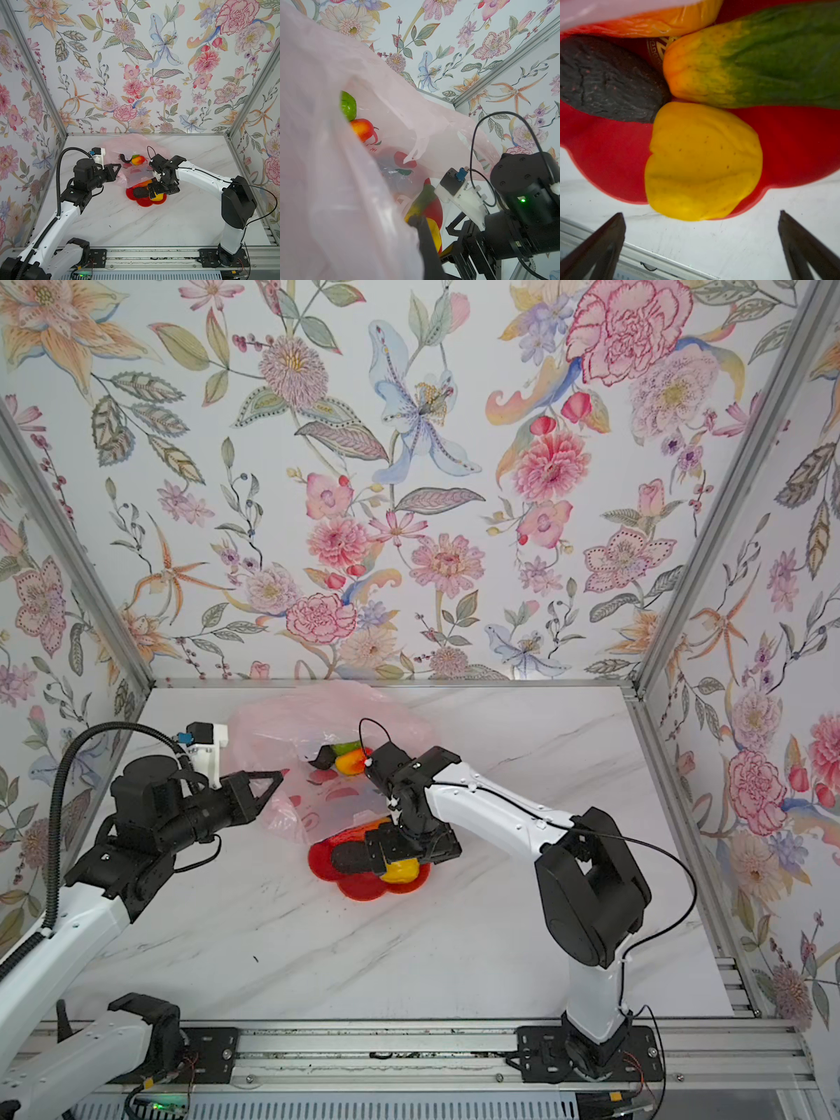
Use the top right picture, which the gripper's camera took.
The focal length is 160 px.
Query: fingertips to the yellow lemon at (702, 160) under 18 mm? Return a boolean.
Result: False
